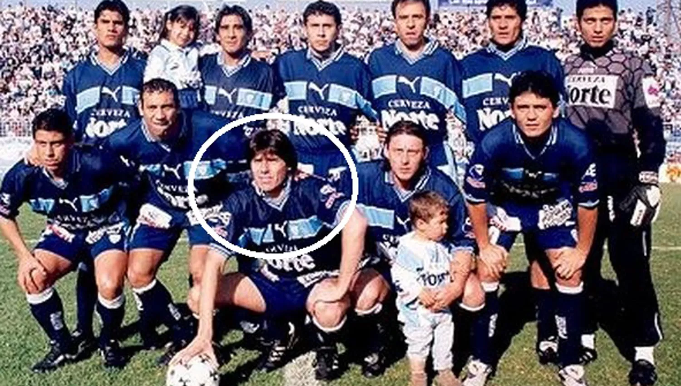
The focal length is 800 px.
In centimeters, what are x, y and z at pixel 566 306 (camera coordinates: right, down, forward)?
(127, 64, 449)

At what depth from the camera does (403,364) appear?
16.2 feet

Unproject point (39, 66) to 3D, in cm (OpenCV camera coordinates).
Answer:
(-924, -388, 2455)

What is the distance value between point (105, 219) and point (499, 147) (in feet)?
8.07

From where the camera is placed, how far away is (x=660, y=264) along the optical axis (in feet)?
26.5

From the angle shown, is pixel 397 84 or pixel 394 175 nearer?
pixel 394 175

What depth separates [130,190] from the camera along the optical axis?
523cm

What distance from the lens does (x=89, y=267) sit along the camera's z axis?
525 cm

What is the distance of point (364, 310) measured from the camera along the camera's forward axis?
474 cm

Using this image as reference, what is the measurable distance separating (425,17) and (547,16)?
26453 mm

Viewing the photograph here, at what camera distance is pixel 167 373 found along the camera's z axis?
427cm

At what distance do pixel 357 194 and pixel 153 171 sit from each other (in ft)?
4.39

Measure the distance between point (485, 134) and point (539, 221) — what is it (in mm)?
590

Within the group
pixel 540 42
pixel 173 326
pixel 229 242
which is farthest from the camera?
pixel 540 42

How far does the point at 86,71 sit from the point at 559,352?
12.1 feet

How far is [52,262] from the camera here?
4.91 m

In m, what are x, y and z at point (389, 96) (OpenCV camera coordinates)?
(0.34, -0.66, 5.50)

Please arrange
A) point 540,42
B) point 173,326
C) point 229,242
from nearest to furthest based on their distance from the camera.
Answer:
point 229,242, point 173,326, point 540,42

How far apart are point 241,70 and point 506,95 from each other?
6.10ft

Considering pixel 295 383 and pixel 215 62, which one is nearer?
pixel 295 383

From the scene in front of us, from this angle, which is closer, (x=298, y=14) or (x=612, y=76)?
(x=612, y=76)

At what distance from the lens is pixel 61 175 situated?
4789mm

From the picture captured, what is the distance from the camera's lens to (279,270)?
4.82 metres
